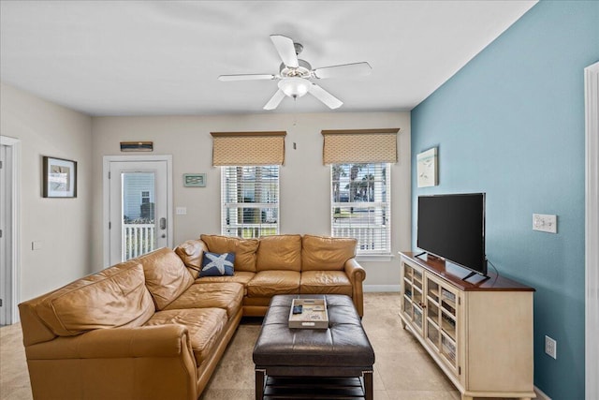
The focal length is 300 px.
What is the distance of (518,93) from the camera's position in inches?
84.1

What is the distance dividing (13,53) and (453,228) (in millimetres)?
3994

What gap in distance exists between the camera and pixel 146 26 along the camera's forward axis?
7.18 feet

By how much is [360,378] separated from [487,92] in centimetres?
250

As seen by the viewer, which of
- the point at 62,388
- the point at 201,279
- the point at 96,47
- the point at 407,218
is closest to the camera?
the point at 62,388

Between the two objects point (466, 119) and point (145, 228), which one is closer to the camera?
point (466, 119)

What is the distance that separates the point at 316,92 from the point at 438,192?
6.30ft

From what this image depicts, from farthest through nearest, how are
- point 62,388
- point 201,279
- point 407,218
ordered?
point 407,218 → point 201,279 → point 62,388

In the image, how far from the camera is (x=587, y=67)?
1616mm

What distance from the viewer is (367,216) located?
14.4 feet

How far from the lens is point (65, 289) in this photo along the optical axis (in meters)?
1.81

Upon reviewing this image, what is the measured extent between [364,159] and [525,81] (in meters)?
2.31

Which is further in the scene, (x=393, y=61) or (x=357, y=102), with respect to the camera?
(x=357, y=102)

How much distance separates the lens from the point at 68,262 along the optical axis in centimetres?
401

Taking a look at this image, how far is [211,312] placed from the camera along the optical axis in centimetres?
238

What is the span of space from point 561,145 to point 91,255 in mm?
5523

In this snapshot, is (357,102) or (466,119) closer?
(466,119)

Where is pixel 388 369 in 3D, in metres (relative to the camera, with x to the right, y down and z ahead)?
(0.72, 1.36, 2.39)

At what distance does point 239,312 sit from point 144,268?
103 centimetres

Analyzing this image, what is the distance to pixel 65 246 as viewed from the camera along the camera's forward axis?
3.94 m

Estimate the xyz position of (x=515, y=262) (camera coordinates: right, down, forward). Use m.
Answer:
(1.58, 0.46, 2.18)

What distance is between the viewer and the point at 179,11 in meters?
2.02

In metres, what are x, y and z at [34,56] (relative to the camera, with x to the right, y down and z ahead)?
(-2.33, -1.26, 2.61)
